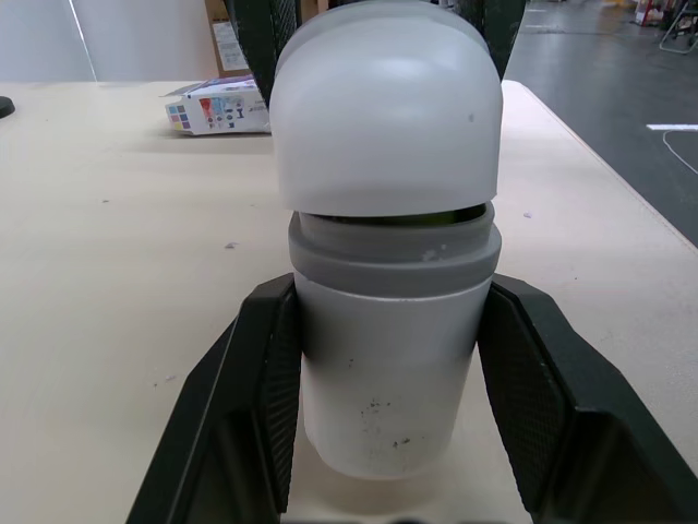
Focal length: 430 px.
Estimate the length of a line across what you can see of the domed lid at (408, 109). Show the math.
True span ≈ 4.0 cm
Edges: (271, 109), (501, 109)
Span in the image = 501 - 271 = 230 px
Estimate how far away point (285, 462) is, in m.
0.075
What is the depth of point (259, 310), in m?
0.078
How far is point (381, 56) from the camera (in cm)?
6.7
